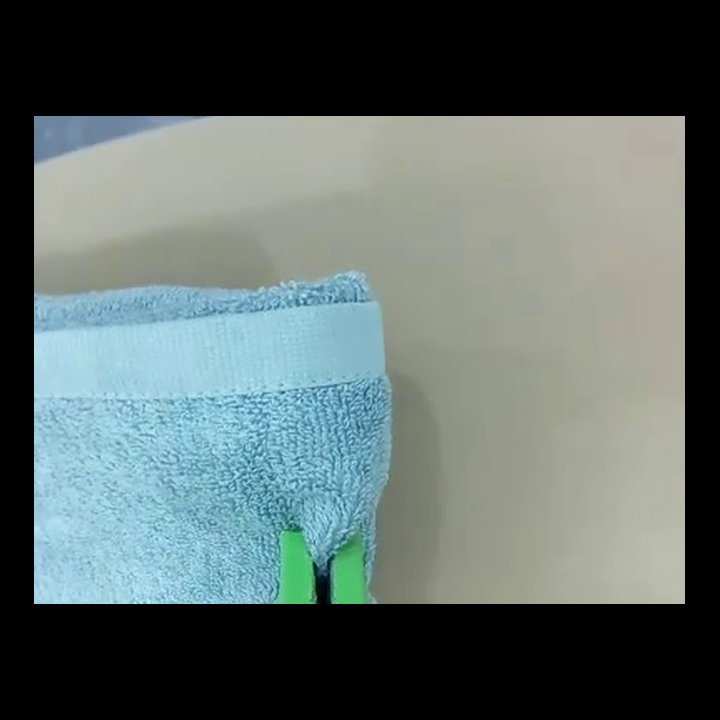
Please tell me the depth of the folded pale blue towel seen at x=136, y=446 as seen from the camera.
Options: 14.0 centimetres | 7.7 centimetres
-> 14.0 centimetres
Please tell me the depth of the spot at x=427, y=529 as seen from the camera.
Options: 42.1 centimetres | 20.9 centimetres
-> 20.9 centimetres
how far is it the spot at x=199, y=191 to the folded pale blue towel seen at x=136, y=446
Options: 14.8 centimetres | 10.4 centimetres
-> 10.4 centimetres
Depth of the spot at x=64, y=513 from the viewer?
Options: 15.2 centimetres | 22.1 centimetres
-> 15.2 centimetres
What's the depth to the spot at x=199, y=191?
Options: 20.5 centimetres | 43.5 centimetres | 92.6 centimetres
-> 20.5 centimetres
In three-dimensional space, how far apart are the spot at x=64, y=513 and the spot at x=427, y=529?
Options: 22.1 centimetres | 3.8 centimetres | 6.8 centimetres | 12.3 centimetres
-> 12.3 centimetres
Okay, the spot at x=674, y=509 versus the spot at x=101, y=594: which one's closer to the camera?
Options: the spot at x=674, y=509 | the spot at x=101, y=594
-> the spot at x=101, y=594
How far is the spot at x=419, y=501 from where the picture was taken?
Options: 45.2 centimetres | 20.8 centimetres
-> 20.8 centimetres
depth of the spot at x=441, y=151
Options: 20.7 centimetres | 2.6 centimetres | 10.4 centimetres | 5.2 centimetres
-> 20.7 centimetres
